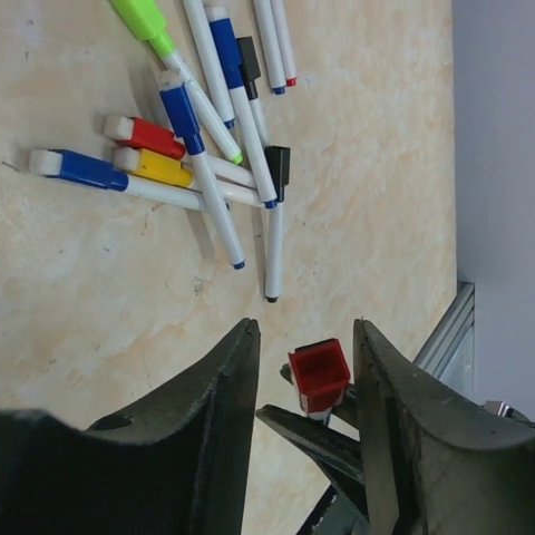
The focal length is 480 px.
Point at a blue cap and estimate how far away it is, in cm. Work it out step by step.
Location: (85, 169)
Edge pixels: (62, 164), (128, 179)
Size in pixels = sqrt((128 - 62)^2 + (179 - 164)^2) = 68 px
Real size: about 3.0 cm
Depth = focal length * real size / size in pixels = 480 * 3.0 / 68 = 21.2 cm
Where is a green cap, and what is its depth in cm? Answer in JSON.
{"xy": [140, 25], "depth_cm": 21.5}
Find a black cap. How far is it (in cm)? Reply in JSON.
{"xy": [245, 41], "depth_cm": 26.6}
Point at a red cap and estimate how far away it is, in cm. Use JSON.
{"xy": [153, 138], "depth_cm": 22.4}
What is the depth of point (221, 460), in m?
0.075
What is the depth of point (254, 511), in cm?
36.1
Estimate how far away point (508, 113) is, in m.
0.624
